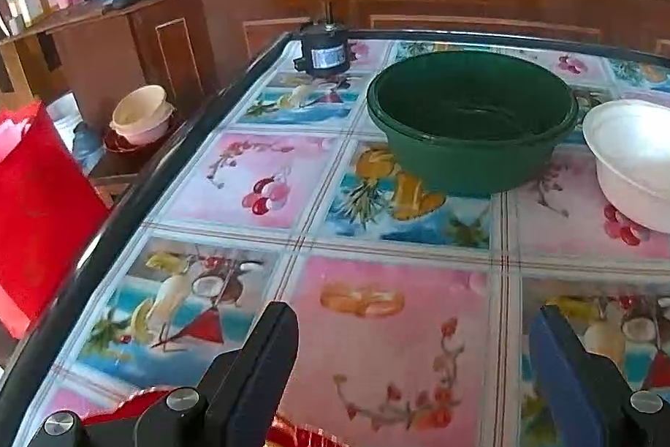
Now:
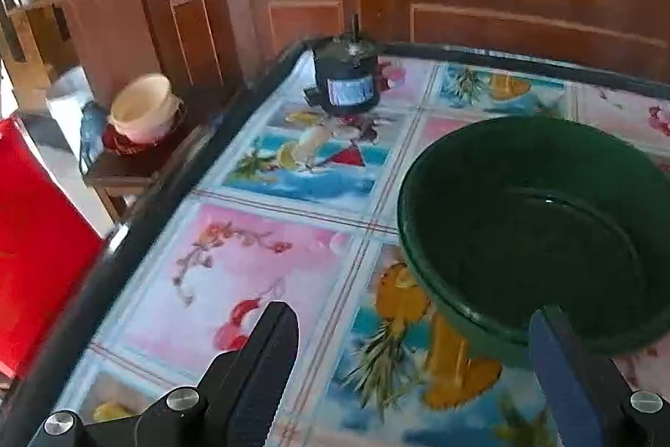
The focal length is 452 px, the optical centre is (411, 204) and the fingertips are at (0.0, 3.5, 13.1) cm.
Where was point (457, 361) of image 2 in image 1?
[414, 195]
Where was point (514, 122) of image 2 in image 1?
[449, 53]
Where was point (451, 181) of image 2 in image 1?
[404, 84]
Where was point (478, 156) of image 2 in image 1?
[423, 70]
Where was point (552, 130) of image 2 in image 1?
[476, 57]
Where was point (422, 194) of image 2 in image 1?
[382, 92]
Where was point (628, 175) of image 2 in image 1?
[528, 80]
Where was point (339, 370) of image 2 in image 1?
[333, 206]
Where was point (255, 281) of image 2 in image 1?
[269, 168]
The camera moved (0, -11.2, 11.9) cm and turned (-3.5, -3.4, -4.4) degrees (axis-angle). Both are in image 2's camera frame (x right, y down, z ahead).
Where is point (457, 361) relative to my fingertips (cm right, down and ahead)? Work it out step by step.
Same point in image 1: (414, 195)
Lens distortion: small
Corrected for the turn = (414, 195) rotated by (3.5, 3.4, 4.4) degrees = (443, 169)
Parallax in y = 169 - 361 = -192 px
Pixels from centre = 169 - 204 = -35 px
Depth = (focal length · move down - pixels from centre · move ahead) / parallax = (452 · (-11.2) - (-35) · 11.9) / (-192) = (-5062.4 - (-416.5)) / (-192) = -4645.9 / (-192) = 24.2 cm
Right of the camera ≈ 2.5 cm
Down from the camera ≈ 8.8 cm
From the fingertips = (right, down, depth) - fingertips = (2.5, 8.8, 24.2) - (0.0, 3.5, 13.1) = (2.5, 5.3, 11.1) cm
Would the fingertips close on that exact spot? no
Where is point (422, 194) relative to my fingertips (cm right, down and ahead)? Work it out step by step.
Same point in image 1: (382, 92)
Lens distortion: small
Corrected for the turn = (382, 92) rotated by (3.5, 3.4, 4.4) degrees = (418, 62)
Parallax in y = 62 - 194 = -132 px
Pixels from centre = 62 - 204 = -142 px
Depth = (focal length · move down - pixels from centre · move ahead) / parallax = (452 · (-11.2) - (-142) · 11.9) / (-132) = (-5062.4 - (-1689.8)) / (-132) = -3372.6 / (-132) = 25.6 cm
Right of the camera = (x - centre x) · depth / focal length = (422 - 411) · 25.6 / 452 = 0.6 cm
Down from the camera = (y - centre y) · depth / focal length = (194 - 204) · 25.6 / 452 = -0.6 cm
From the fingertips = (right, down, depth) - fingertips = (0.6, -0.6, 25.6) - (0.0, 3.5, 13.1) = (0.6, -4.1, 12.5) cm
Would the fingertips close on that exact spot? no
